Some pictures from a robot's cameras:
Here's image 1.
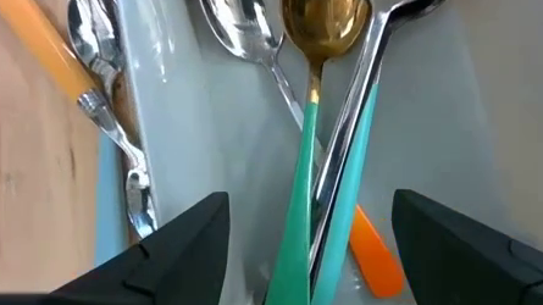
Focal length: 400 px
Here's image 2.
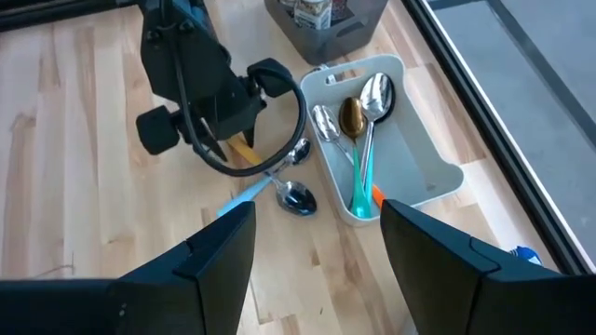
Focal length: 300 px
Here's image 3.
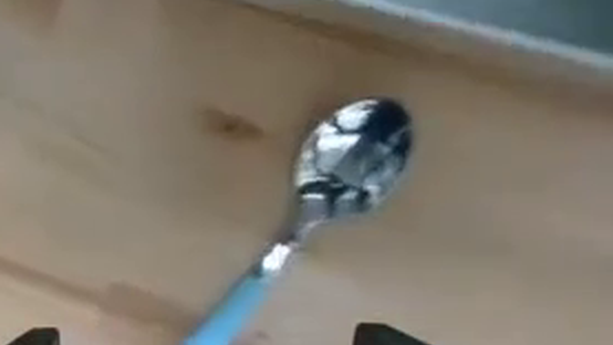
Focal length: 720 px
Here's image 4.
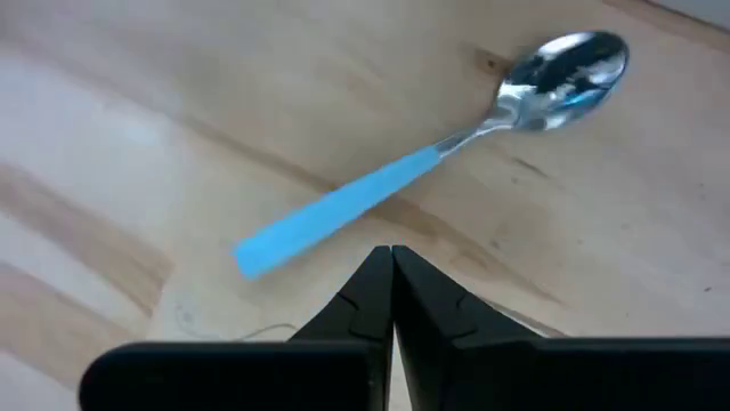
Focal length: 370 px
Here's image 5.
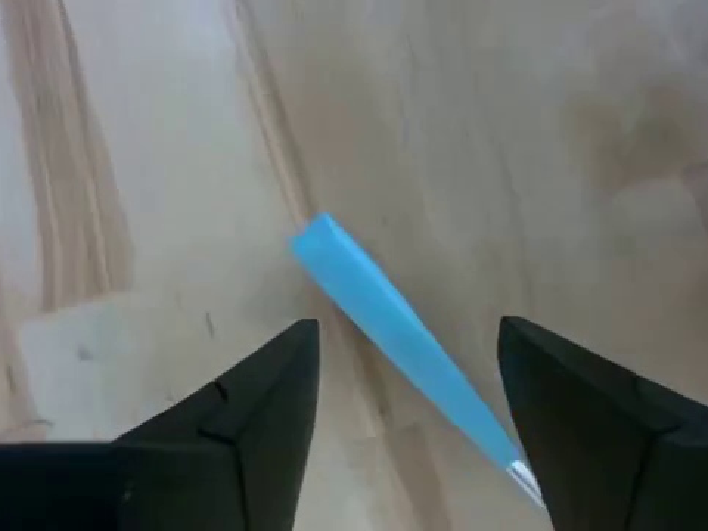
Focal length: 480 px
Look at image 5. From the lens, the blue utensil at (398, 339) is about 139 millimetres away.
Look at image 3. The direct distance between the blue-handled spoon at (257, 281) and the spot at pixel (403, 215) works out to 50 millimetres.
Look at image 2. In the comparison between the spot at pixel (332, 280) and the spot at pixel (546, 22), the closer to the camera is the spot at pixel (332, 280).
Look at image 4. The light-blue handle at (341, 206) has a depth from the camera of 150 millimetres.
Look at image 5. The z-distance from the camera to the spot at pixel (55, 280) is 153 millimetres.
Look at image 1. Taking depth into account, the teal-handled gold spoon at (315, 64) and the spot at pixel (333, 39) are 13 millimetres apart.
